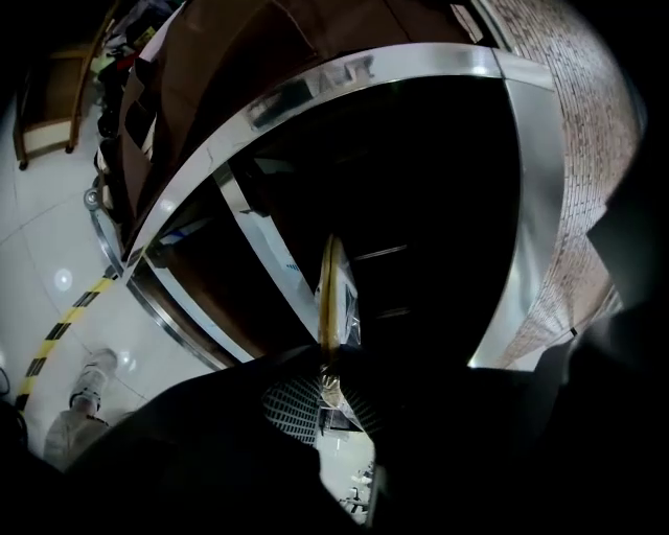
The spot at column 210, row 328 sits 28cm from the camera.
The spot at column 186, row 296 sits 24cm from the camera.
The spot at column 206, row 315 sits 27cm from the camera.
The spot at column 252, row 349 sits 36cm from the camera.
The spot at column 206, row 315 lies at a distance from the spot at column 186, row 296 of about 6cm.
